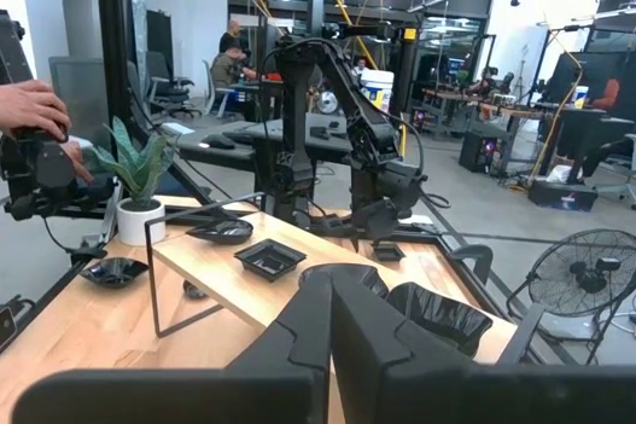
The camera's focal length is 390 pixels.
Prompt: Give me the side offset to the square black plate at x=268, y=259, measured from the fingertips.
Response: Left by 41 mm.

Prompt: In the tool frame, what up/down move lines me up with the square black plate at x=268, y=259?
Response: Down by 147 mm.

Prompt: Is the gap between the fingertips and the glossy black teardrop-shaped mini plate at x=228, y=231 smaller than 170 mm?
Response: No.

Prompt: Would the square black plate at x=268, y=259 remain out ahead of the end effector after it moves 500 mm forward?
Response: No.

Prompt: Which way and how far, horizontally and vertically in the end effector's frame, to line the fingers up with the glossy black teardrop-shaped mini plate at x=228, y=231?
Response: Left by 96 mm and down by 138 mm.

